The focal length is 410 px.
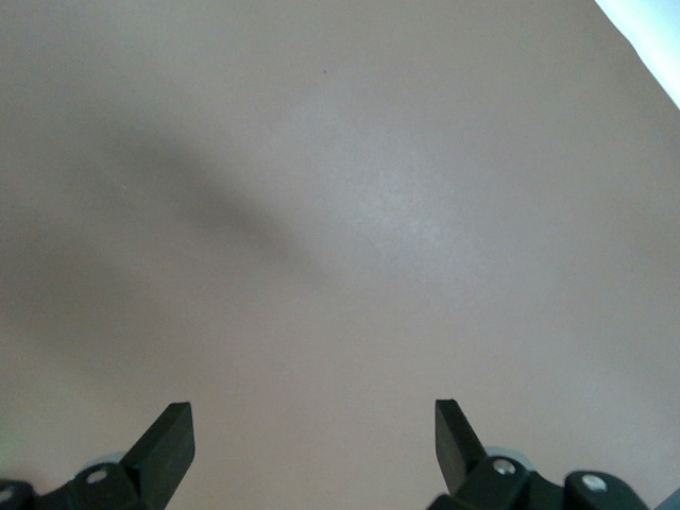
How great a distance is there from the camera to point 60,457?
0.54 meters

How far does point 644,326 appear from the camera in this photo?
0.54 meters

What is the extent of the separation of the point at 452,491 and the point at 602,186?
496mm

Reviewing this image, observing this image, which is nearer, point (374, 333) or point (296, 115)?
point (296, 115)

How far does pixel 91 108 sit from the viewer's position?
1.531ft

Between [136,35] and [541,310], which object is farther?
[541,310]

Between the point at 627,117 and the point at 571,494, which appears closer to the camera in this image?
the point at 571,494

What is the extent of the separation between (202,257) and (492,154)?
1.223 ft

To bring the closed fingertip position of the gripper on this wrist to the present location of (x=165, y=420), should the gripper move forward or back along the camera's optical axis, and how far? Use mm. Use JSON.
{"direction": "back", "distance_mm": 30}

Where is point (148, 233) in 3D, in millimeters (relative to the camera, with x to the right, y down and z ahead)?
(-234, -28, 493)

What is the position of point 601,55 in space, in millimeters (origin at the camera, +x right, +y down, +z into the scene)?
(305, -236, 479)

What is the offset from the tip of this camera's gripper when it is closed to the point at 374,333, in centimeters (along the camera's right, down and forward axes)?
(5.2, 3.8, 36.2)

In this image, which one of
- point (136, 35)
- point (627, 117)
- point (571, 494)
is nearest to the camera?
point (571, 494)

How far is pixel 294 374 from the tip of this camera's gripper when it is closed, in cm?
38.2

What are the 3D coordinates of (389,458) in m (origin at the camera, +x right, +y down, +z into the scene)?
(0.064, 0.274, 0.556)

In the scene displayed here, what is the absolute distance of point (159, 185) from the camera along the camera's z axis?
48.4cm

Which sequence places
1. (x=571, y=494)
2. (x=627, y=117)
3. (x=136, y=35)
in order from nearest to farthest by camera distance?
(x=571, y=494) → (x=136, y=35) → (x=627, y=117)

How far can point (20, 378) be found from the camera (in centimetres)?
51.5

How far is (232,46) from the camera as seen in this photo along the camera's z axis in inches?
18.19

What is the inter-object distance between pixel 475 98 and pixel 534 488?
1.528 feet

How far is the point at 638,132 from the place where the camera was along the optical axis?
0.49m

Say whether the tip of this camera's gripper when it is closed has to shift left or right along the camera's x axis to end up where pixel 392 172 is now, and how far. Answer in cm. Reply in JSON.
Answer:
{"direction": "right", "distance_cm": 7.1}

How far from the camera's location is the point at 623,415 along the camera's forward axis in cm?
55.9

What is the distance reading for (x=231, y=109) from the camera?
473mm

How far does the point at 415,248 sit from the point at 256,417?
30.3cm

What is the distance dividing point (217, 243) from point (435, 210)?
268 millimetres

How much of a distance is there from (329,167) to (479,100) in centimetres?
19.3
